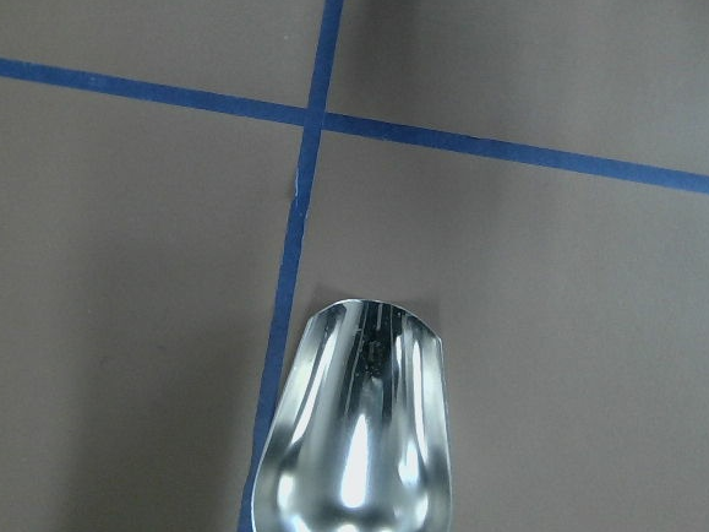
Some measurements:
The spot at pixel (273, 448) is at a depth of 11.5 inches.
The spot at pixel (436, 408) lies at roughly 11.8 inches from the camera.
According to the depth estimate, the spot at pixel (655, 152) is 12.5 inches from the camera.
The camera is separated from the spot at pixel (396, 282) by 12.4 inches.
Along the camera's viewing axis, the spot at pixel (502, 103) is 12.4 inches out.
